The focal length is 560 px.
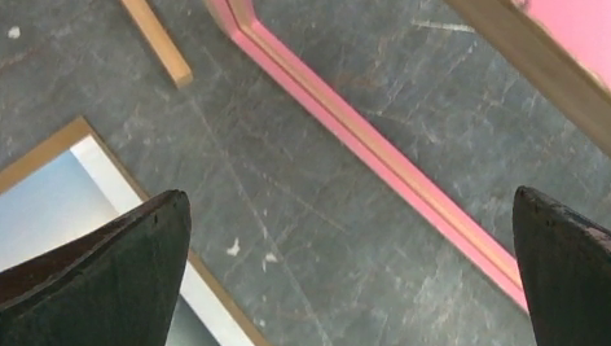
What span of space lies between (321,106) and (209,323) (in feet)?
0.527

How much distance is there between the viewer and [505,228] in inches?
15.98

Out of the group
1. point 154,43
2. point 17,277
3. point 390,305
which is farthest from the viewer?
point 390,305

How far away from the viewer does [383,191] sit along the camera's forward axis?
1.305ft

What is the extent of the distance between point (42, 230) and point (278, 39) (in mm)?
197

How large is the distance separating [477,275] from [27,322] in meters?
0.363

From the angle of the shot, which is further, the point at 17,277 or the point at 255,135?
the point at 255,135

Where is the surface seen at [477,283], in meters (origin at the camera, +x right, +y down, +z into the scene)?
(0.124, 0.079, 0.399)

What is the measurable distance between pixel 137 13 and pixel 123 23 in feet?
0.088

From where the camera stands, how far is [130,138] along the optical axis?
15.01 inches

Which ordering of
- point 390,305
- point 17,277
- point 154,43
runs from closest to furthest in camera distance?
1. point 17,277
2. point 154,43
3. point 390,305

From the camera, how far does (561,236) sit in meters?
0.111

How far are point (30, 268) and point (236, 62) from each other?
1.014ft

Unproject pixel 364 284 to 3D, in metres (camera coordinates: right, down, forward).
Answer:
(0.041, 0.076, 0.390)

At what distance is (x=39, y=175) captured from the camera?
0.370m

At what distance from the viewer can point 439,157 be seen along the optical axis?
406 mm

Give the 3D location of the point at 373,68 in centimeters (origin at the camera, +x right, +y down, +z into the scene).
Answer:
(5.1, -7.7, 40.6)

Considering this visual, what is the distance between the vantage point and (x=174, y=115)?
386 mm

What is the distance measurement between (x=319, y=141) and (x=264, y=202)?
0.186ft

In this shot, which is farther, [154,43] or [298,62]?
[298,62]

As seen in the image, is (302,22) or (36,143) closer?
(36,143)

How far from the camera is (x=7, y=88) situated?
37.5 centimetres

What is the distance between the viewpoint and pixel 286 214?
388 mm
